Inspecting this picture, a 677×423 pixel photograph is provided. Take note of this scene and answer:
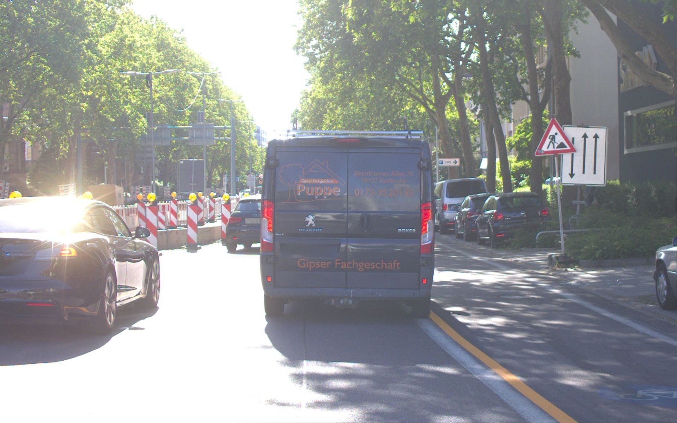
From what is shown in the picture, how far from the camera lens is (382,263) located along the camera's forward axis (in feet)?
44.4

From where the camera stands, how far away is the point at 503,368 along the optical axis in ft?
35.4

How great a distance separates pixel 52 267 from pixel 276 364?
8.19 feet

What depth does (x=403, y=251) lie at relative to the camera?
13.5 meters

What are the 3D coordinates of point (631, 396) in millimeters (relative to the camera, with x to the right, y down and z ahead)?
(2276, 1452, 9322)

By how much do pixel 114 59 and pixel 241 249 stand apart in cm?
4301

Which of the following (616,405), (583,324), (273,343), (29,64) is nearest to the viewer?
(616,405)

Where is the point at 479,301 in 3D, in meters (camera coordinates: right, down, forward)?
(2.05, 1.35, 17.34)

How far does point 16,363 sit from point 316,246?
389 cm

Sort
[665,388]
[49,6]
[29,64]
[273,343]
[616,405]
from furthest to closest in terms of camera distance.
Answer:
[49,6], [29,64], [273,343], [665,388], [616,405]

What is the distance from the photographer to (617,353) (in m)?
11.9

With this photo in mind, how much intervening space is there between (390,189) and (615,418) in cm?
551

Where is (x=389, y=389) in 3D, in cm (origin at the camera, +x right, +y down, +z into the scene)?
(42, 142, 948)

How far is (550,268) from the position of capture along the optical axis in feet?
79.3

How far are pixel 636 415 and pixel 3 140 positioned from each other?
73.6 meters

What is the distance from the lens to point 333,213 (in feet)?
44.1

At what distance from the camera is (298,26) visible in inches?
2581

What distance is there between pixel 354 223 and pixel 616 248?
10.9 m

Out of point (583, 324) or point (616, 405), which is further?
point (583, 324)

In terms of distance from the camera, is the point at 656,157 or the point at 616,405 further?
the point at 656,157

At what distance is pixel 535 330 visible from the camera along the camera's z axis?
13.7 m

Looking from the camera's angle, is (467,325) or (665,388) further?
(467,325)

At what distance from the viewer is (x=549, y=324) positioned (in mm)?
14569
